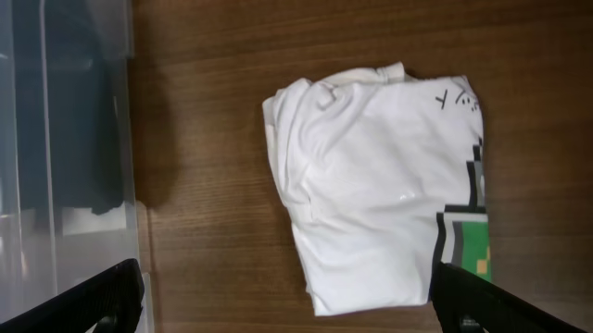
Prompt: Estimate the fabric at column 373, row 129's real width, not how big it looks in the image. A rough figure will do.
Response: 15 centimeters

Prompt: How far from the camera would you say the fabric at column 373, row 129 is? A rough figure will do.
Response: 22 centimeters

